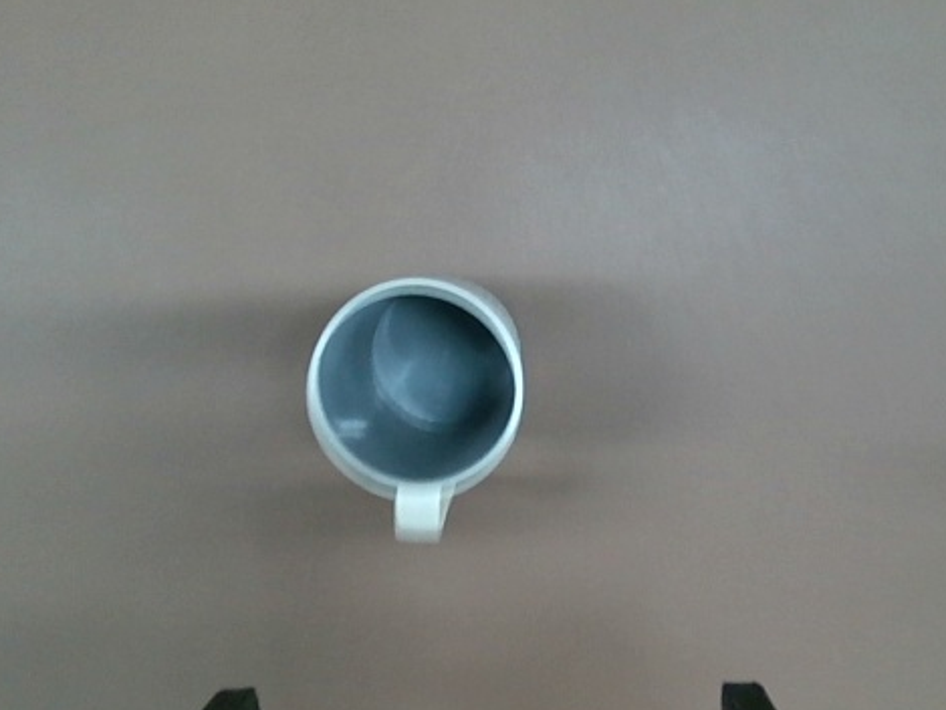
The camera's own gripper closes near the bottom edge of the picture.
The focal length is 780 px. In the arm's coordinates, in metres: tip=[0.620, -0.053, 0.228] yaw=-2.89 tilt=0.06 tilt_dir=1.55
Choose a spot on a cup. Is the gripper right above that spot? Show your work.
Cup: at (416, 382)
Spot straight below the gripper: (526, 448)
Gap right in the image ≈ -0.054 m
Gap up in the image ≈ 0.035 m
Image right, in the arm's axes = (cos(yaw), sin(yaw)) = (cos(-2.89), sin(-2.89)) = (-0.969, -0.249)
Image up, in the arm's axes = (-sin(yaw), cos(yaw)) = (0.249, -0.969)
Move = gap right × image right + gap up × image up = -0.054 × (-0.969, -0.249) + 0.035 × (0.249, -0.969) = (0.061, -0.020) m
Goal = tip + move = (0.620, -0.053) + (0.061, -0.020) = (0.681, -0.073) m
Distance to move = √(0.061² + (-0.020)²) = 0.064 m
Lined up (within 0.02 m)? 0.064 ≥ 0.02, so no
